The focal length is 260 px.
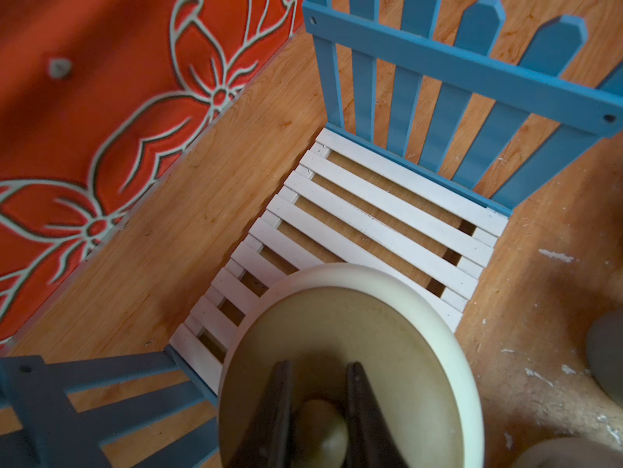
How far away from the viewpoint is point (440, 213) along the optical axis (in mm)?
268

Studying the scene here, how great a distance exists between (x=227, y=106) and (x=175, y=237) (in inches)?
7.95

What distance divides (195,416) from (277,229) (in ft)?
0.60

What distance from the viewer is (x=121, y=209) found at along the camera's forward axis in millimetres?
345

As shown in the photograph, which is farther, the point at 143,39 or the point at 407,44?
the point at 143,39

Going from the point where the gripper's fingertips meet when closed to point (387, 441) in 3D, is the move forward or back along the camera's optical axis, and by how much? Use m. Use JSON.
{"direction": "back", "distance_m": 0.040}

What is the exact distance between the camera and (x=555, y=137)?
162mm

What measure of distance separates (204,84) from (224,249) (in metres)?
0.22

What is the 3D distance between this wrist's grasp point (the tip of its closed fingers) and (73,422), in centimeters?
13.3

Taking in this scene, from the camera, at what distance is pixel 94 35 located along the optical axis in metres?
0.24

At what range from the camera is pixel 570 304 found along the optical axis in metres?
0.23

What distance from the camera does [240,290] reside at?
26.5cm

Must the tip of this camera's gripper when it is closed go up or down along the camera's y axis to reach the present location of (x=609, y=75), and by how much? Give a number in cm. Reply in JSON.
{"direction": "up", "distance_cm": 12.2}

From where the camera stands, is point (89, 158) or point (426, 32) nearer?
point (426, 32)

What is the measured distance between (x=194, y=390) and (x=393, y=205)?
24.4 centimetres

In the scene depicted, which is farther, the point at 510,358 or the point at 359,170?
the point at 359,170

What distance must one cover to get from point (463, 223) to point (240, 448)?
10.49 inches

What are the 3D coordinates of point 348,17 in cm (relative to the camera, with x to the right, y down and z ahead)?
(2.6, -14.2, 18.0)

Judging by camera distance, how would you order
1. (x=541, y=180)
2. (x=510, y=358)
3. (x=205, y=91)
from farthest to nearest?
(x=205, y=91), (x=510, y=358), (x=541, y=180)

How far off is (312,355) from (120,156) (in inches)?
13.18

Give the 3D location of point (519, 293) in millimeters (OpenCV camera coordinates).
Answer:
(188, 50, 235)

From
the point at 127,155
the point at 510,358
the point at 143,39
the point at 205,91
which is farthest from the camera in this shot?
the point at 205,91

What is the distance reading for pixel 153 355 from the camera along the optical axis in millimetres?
239

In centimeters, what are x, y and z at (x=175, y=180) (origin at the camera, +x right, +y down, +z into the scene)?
(-17.6, -6.5, 34.2)

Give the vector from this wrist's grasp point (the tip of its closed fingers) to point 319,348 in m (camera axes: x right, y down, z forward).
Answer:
(0.001, -0.007, 0.005)

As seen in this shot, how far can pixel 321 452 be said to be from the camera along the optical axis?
2.56 inches

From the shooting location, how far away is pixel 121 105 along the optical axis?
0.28 m
